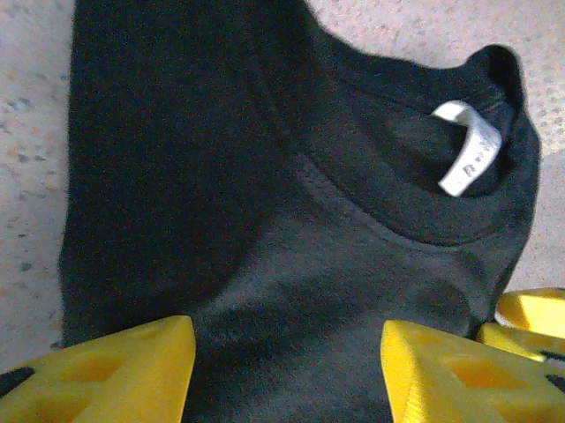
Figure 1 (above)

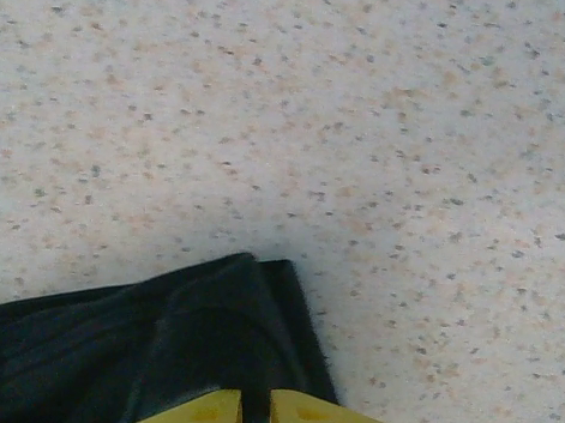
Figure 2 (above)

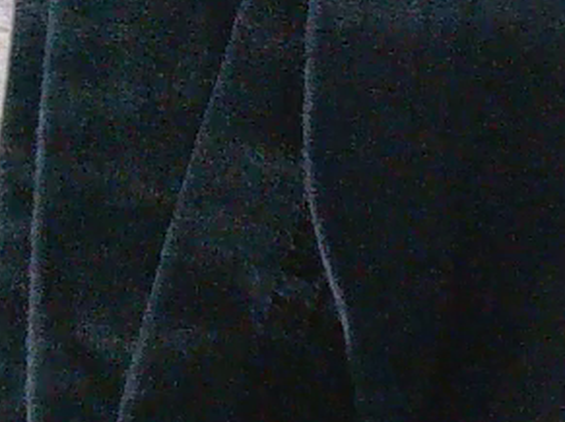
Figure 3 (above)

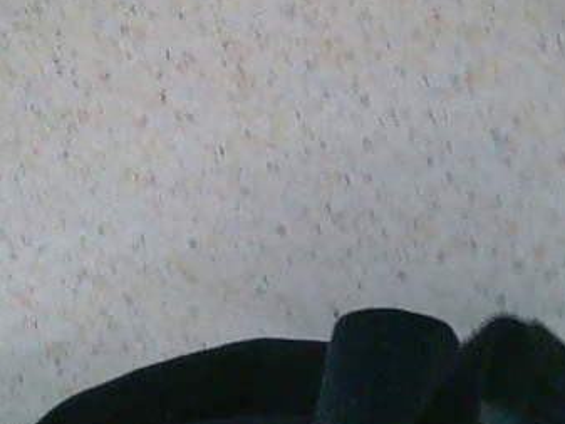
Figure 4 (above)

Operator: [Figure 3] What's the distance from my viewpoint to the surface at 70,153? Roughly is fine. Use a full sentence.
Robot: From the lens, the surface at 70,153 is about 0.11 metres away.
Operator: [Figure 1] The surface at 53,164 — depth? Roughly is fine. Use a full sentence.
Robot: The distance between the lens and the surface at 53,164 is 0.11 metres.
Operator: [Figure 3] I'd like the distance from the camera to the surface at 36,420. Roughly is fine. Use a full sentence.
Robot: The distance from the camera to the surface at 36,420 is 0.11 metres.
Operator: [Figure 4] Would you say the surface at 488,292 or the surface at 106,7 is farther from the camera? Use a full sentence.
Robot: Given the surface at 488,292 and the surface at 106,7, the farther one from the lens is the surface at 106,7.
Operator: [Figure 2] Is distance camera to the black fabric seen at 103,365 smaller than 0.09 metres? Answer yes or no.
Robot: No
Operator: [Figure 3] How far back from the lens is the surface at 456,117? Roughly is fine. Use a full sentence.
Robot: From the lens, the surface at 456,117 is about 0.11 metres away.
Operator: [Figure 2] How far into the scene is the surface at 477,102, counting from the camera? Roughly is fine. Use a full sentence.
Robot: The distance between the lens and the surface at 477,102 is 0.16 metres.
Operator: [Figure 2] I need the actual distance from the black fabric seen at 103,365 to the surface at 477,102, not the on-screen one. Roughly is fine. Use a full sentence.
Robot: The Euclidean distance from the black fabric seen at 103,365 to the surface at 477,102 measures 0.16 metres.
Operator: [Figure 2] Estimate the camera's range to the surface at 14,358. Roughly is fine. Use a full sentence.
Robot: The distance between the lens and the surface at 14,358 is 0.17 metres.
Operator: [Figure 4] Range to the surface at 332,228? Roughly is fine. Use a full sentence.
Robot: The z-distance from the camera to the surface at 332,228 is 0.25 metres.
